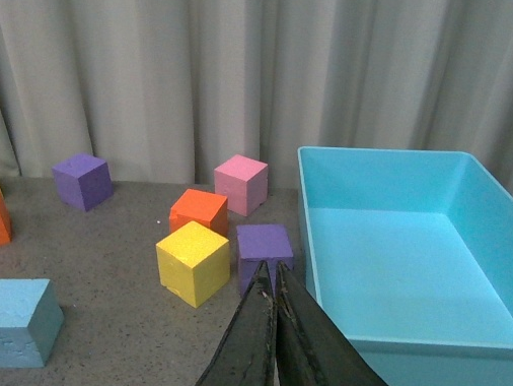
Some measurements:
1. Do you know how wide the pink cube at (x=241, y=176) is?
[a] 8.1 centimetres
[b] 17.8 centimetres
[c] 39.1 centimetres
a
